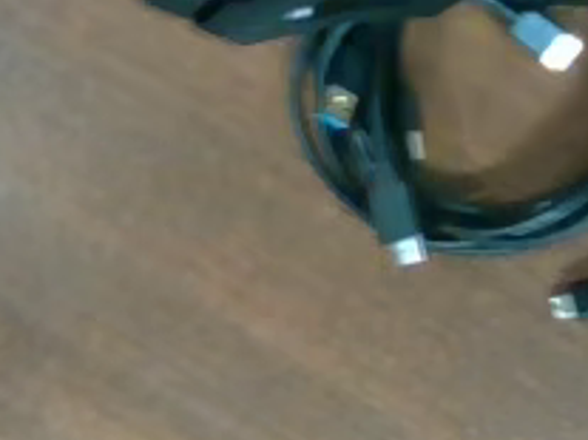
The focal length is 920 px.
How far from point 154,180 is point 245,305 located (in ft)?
0.214

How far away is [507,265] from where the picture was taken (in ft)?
1.231

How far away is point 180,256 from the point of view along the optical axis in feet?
1.264

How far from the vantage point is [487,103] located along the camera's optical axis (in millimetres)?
384

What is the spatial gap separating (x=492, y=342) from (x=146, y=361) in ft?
0.467

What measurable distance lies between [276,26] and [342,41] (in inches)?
3.92

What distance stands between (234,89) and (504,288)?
13.9 cm

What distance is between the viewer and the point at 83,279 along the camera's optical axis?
387 millimetres

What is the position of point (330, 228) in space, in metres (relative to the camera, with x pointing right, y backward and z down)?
(0.015, -0.382, 0.004)

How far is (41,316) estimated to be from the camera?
0.387 metres

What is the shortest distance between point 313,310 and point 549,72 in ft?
0.449

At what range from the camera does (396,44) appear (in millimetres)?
382

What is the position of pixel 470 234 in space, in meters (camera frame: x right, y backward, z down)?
(0.070, -0.372, 0.006)

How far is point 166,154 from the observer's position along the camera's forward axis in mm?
391

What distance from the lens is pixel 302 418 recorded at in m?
0.374

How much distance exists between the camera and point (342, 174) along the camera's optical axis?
0.382m

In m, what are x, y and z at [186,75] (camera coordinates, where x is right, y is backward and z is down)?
(-0.046, -0.394, -0.061)

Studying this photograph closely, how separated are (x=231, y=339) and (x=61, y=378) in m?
0.074
